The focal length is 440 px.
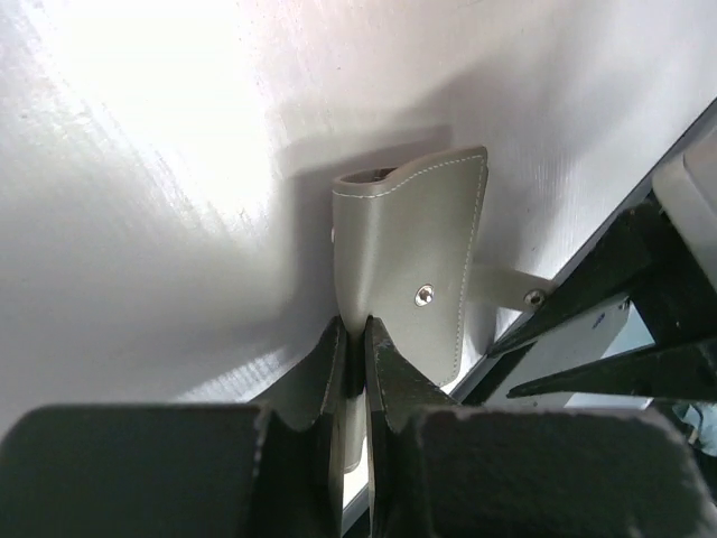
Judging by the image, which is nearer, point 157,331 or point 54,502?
point 54,502

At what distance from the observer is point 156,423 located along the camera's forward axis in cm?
3.3

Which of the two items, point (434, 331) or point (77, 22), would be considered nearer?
point (77, 22)

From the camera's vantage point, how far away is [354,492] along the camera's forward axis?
21.0 cm

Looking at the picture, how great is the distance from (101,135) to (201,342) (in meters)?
0.057

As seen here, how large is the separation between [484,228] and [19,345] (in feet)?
0.542

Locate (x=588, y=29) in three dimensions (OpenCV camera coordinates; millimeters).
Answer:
(101, -106, 184)

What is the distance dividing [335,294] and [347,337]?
0.060ft

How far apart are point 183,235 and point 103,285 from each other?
2.0 centimetres

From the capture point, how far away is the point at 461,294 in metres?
0.186

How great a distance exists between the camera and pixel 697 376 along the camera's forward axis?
15.6 cm

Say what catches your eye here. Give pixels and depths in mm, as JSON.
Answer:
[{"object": "half-hidden card holder", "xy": [415, 241], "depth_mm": 145}]

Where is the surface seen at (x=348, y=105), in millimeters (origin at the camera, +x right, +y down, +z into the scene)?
(-1, -47, 121)

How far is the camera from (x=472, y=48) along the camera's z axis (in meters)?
0.143

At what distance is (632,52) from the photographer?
218mm

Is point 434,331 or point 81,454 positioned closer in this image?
point 81,454

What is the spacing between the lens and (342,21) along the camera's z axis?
110 mm

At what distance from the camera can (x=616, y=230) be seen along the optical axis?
173mm
